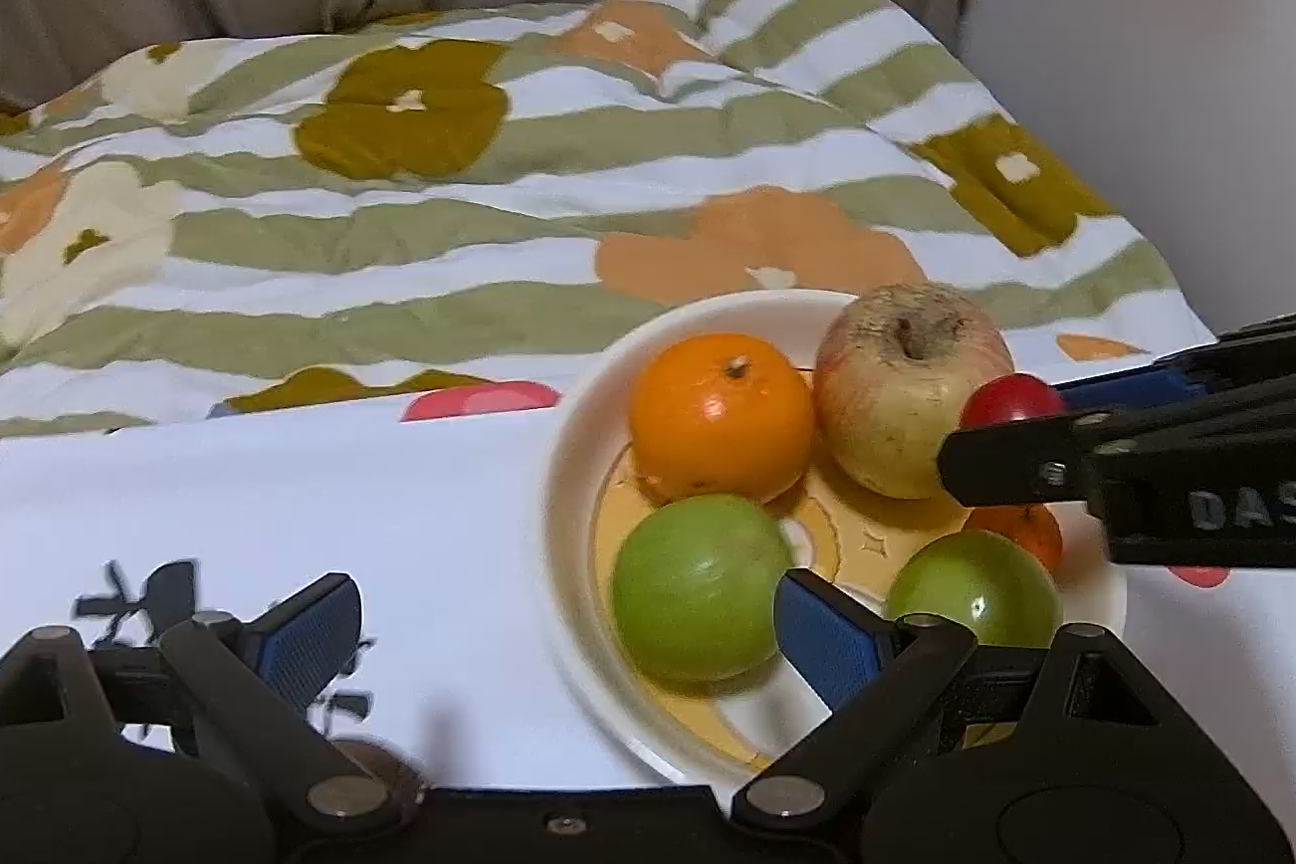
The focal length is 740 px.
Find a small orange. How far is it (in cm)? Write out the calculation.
Position in the image: (718, 412)
Opposite edges: (628, 416), (813, 418)
Size in the image = sqrt((813 - 628)^2 + (418 - 416)^2) = 185 px
Real size ≈ 5.9 cm
Depth = focal length * real size / size in the image = 740 * 5.9 / 185 = 23.6 cm
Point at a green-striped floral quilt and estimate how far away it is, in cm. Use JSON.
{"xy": [414, 201], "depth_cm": 68.5}
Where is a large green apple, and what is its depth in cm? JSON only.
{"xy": [977, 578], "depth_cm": 17.2}
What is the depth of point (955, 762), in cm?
6.1
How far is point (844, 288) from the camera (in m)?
0.58
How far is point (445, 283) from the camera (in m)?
0.61
